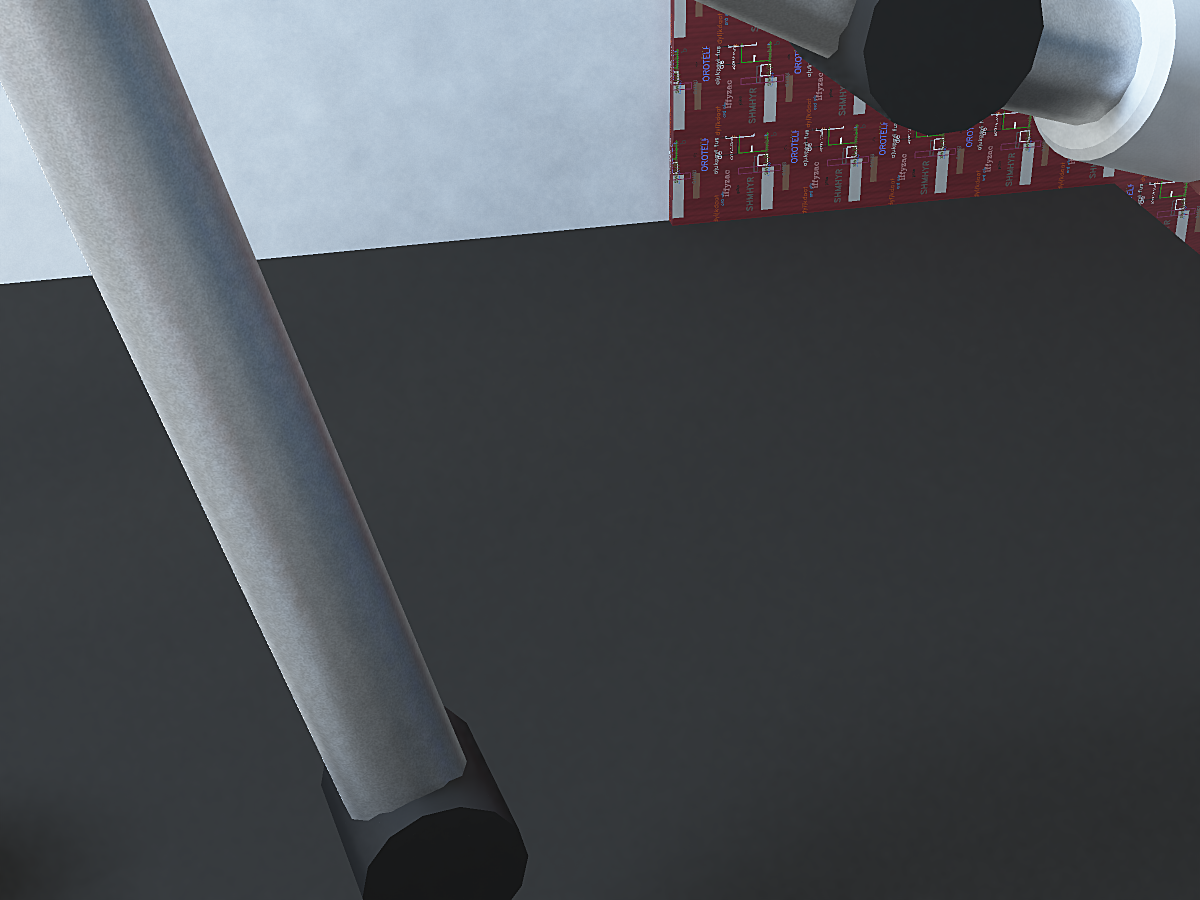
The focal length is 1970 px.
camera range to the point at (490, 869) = 0.631 m
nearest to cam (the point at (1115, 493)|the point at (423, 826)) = the point at (423, 826)
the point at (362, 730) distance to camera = 0.600 m
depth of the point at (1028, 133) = 1.398 m
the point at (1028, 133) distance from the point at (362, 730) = 0.936 m
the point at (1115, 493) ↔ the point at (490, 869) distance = 0.534 m
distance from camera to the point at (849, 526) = 1.024 m
